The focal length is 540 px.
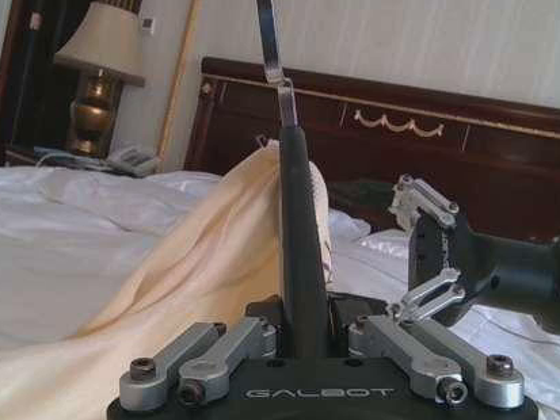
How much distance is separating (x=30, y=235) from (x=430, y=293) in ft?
2.825

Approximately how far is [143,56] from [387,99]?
4.573 ft

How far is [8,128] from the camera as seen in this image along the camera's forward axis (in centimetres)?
346.4

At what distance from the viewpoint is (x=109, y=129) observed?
2.664 m

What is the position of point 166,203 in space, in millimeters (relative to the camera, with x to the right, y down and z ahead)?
(-290, -16, 1360)

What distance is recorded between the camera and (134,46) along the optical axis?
2.505 metres

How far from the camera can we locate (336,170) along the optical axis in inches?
83.33

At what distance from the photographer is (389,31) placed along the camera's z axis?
2070mm

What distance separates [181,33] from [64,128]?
1.329m

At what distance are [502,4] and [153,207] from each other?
1433 mm

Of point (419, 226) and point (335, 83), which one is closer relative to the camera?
point (419, 226)

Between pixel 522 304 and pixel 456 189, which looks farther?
pixel 456 189

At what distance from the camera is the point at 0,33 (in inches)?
133.01

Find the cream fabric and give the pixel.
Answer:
[111, 320]

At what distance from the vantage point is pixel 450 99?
1.890 metres

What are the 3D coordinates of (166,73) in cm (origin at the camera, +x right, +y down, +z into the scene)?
(-57.2, -68.6, 265.5)

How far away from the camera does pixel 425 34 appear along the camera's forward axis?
78.67 inches

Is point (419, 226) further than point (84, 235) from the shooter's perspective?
No
